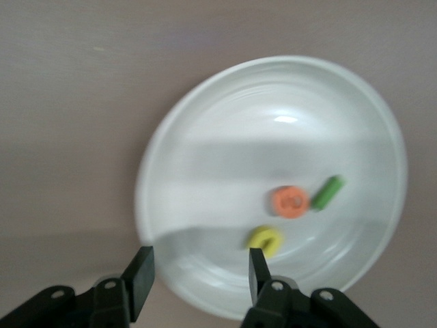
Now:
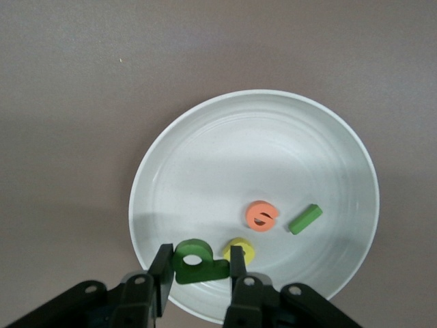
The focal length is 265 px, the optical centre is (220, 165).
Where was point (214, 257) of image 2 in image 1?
[239, 252]
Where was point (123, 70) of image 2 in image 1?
[102, 60]
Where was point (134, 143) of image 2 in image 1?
[130, 143]
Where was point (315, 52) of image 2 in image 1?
[313, 9]
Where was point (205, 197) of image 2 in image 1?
[219, 188]
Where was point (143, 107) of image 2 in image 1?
[133, 100]
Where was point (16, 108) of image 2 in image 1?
out of view
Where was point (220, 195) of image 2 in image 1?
[236, 183]
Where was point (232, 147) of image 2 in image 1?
[241, 128]
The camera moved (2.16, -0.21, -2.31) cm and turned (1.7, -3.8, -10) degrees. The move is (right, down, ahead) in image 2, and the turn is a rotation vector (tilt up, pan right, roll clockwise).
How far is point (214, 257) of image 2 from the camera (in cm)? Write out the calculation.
In image 1: (239, 252)
Lens distortion: small
Without the rotation = (239, 252) rotated by (-1.7, 3.8, 10) degrees = (241, 265)
Shift in x = 241 − 214 = 27 px
Pixels from centre = 241 − 220 = 21 px
Depth = (focal length × move right − pixels from centre × move ahead) ÷ shift = (265 × 2.16 − 21 × (-2.31)) ÷ 27 = (572.4 − (-48.51)) ÷ 27 = 620.91 ÷ 27 = 23.0 cm
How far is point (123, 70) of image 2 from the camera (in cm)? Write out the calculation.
In image 1: (102, 60)
Lens distortion: small
Without the rotation = (102, 60) rotated by (-1.7, 3.8, 10) degrees = (142, 55)
Shift in x = 142 − 123 = 19 px
Pixels from centre = 142 − 220 = -78 px
Depth = (focal length × move right − pixels from centre × move ahead) ÷ shift = (265 × 2.16 − (-78) × (-2.31)) ÷ 19 = (572.4 − 180.18) ÷ 19 = 392.22 ÷ 19 = 20.6 cm
